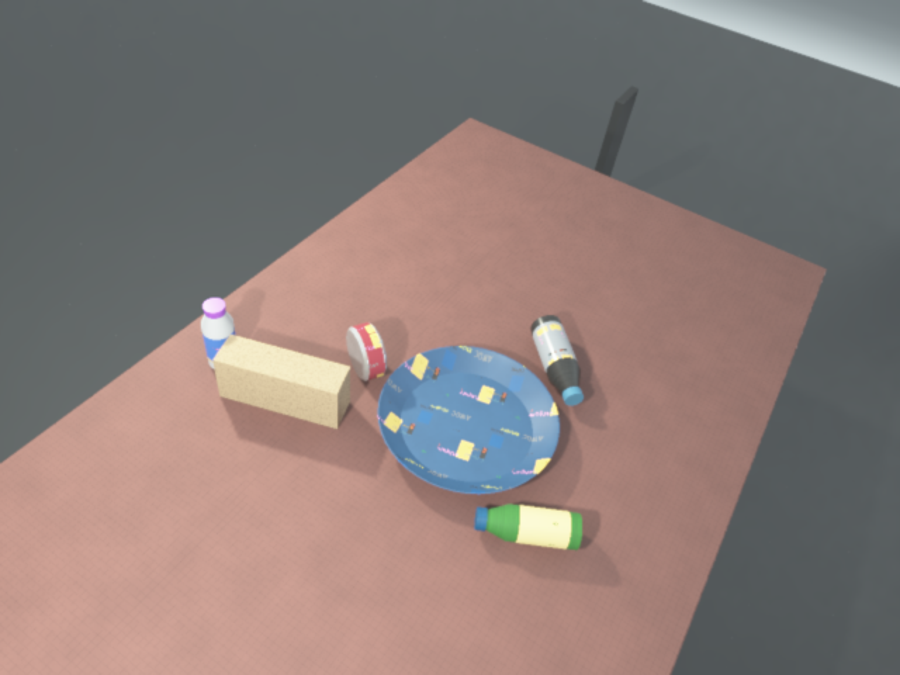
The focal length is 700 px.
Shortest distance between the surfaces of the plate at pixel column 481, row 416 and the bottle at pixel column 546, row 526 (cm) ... 1.7 cm
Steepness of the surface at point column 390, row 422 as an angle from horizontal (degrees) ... 38 degrees
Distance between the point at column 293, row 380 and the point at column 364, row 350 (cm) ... 11.6 cm
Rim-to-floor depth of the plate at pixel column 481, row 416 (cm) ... 2.6 cm
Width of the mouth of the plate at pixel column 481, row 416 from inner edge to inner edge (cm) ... 26.2 cm
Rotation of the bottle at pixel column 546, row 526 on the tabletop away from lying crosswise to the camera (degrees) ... 5 degrees
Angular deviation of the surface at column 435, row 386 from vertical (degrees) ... 89 degrees
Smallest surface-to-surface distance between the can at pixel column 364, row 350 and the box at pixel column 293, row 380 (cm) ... 3.1 cm
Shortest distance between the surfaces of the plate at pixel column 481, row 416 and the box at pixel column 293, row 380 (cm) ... 4.6 cm
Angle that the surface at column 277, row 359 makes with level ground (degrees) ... 0 degrees
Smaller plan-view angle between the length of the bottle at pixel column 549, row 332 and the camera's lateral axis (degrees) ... 79 degrees
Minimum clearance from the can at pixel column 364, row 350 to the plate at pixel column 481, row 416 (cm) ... 1.0 cm
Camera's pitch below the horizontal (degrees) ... 46 degrees
